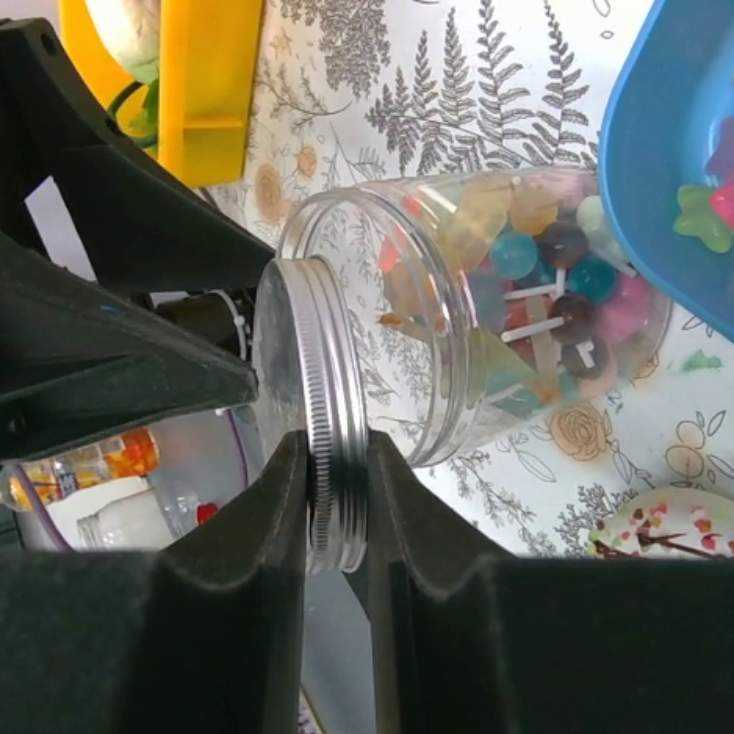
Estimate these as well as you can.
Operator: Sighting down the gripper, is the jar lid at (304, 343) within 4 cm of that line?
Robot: Yes
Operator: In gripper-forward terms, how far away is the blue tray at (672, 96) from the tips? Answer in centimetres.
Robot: 7.5
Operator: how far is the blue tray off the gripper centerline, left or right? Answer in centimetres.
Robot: 8.5 right
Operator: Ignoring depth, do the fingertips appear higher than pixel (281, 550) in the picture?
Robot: Yes
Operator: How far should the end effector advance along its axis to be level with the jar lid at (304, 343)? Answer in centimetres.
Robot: 0.7
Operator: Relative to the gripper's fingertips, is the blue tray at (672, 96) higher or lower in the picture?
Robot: Higher
